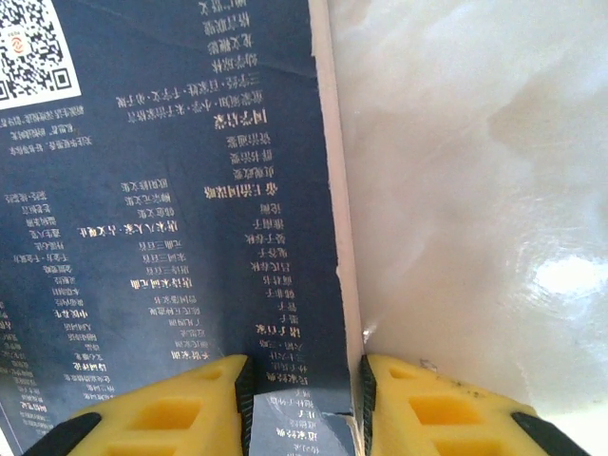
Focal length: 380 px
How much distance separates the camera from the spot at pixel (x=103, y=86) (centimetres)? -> ~7.5 centimetres
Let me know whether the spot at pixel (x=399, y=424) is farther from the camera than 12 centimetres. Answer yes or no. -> No
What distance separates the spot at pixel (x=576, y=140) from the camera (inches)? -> ~2.6 inches
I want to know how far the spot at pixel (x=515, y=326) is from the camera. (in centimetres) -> ~7.9 centimetres
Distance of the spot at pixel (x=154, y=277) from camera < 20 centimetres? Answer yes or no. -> Yes
